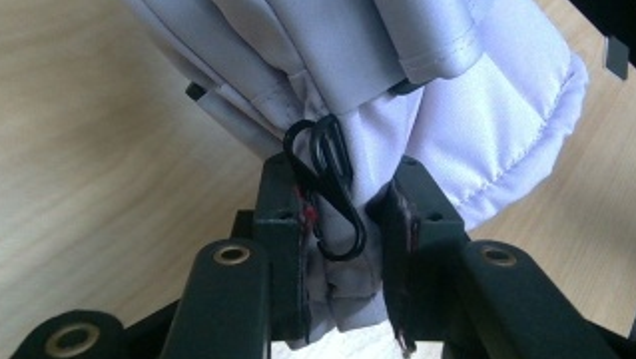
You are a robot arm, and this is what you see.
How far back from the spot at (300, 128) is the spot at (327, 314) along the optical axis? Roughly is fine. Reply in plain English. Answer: Along the optical axis, the spot at (327, 314) lies beyond the spot at (300, 128) by 2 cm.
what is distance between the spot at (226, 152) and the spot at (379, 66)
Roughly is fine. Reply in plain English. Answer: Measured point to point, the spot at (226, 152) and the spot at (379, 66) are 14 cm apart.
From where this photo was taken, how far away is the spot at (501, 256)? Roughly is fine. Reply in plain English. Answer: The distance from the camera to the spot at (501, 256) is 8 cm.
